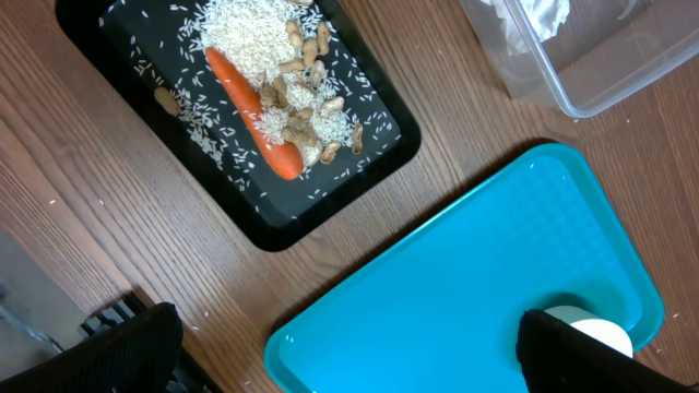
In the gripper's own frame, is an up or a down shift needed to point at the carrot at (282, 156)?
Down
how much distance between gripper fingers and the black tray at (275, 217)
Approximately 0.281 m
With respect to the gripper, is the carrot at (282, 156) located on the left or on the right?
Left
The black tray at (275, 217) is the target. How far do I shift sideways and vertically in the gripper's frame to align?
Left 0.077 m; down 0.107 m
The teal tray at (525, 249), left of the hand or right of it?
Right
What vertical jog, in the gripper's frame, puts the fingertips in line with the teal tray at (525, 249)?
Down 0.156 m
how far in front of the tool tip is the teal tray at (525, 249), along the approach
Approximately 0.263 m
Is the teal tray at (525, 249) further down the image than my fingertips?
No
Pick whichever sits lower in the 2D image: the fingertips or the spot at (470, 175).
The fingertips
